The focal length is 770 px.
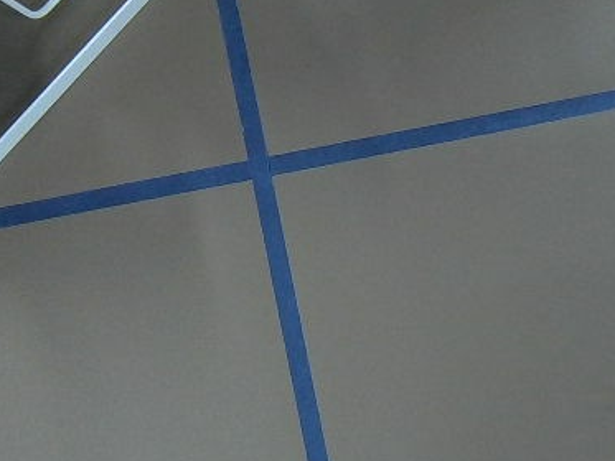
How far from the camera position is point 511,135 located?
1.248ft

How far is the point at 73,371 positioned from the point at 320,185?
5.85 inches

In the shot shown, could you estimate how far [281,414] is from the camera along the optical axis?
37.5 centimetres

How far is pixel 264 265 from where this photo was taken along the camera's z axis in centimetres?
38.1

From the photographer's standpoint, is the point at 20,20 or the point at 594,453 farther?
the point at 20,20

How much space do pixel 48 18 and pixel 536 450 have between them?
32.0 cm

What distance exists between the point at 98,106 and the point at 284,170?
0.313ft

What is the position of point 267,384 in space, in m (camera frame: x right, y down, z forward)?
(-0.019, 0.075, 0.376)

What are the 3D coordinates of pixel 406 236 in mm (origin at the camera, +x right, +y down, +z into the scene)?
(49, 3, 379)

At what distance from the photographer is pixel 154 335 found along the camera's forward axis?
1.248 ft

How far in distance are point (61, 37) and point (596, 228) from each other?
0.28m

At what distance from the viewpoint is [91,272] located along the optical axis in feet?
1.26

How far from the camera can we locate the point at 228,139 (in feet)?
1.27

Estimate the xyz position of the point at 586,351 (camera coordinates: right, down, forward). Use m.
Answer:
(0.139, 0.061, 0.371)

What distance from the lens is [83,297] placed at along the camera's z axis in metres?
0.38

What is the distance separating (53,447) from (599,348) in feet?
0.89

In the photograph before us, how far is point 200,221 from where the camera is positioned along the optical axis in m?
0.38

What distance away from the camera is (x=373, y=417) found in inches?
14.68

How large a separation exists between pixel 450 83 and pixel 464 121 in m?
0.02
